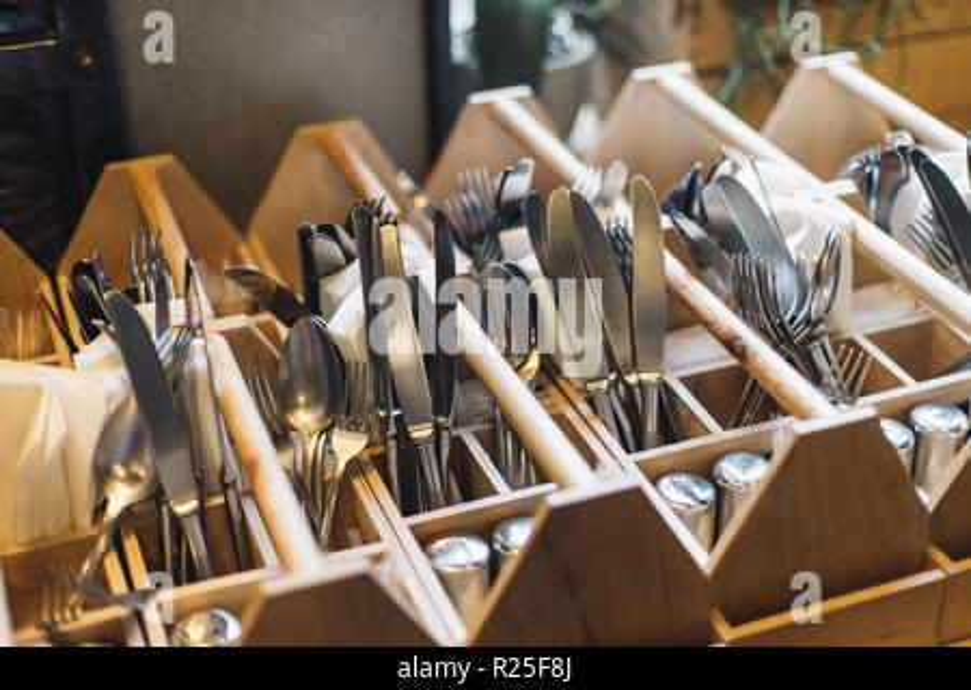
> For a 0.07 metres opening, is the metal spoon @ x=117, y=479 narrow enough?
yes
> Estimate the camera's range to the metal knife @ x=212, y=425.
1.144 metres
> gripper aperture needed for the stainless steel fork @ x=346, y=438?
0.023 metres
> Check whether the width of the metal knife @ x=212, y=425 is under 0.04 metres.
yes
